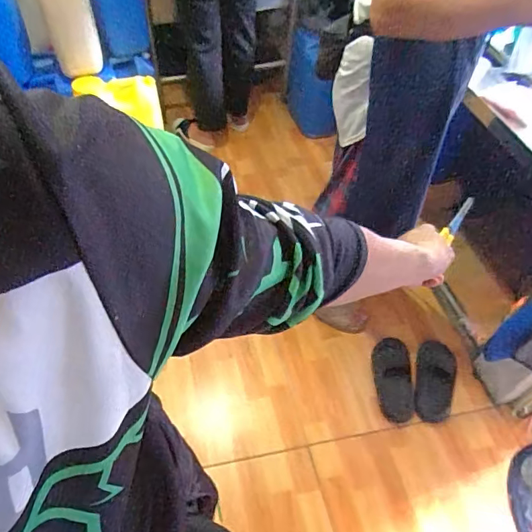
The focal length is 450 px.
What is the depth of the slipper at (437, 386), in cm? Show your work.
Edge pixels: (437, 340), (432, 423)
True size across the view ≈ 24.8 cm
Size in the image = √((437 − 432)² + (423 − 340)²) = 83 px
Distance = focal length × true size ÷ size in the image = 450 × 24.8 ÷ 83 = 134.5 cm
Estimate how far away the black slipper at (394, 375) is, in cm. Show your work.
Edge pixels: (387, 337), (397, 424)
True size across the view ≈ 27.1 cm
Size in the image = √((397 − 387)² + (424 − 337)²) = 88 px
Distance = focal length × true size ÷ size in the image = 450 × 27.1 ÷ 88 = 138.6 cm
